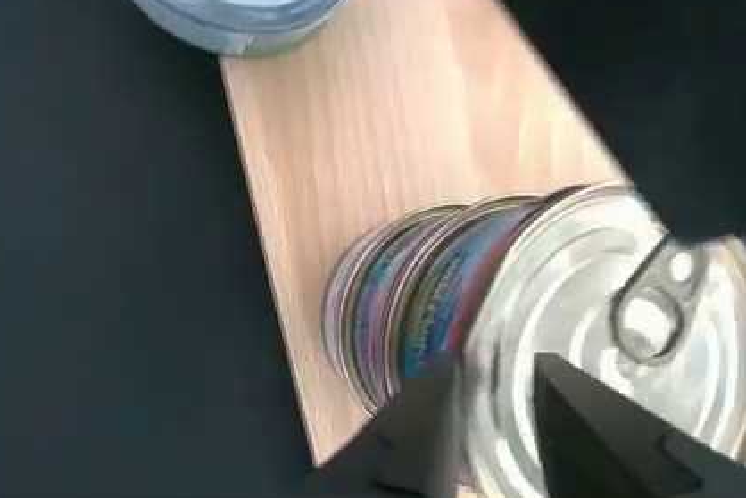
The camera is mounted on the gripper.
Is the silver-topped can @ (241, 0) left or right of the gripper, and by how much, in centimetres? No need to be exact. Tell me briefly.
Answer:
For the silver-topped can @ (241, 0): 7 cm left.
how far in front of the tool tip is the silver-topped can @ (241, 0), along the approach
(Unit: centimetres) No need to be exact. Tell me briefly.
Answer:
Around 10 cm to go.
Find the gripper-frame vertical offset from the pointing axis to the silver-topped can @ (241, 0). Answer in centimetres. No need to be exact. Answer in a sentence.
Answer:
You'd move 7 cm up.
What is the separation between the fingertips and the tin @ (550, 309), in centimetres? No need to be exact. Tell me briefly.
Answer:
My estimate: 2 cm.
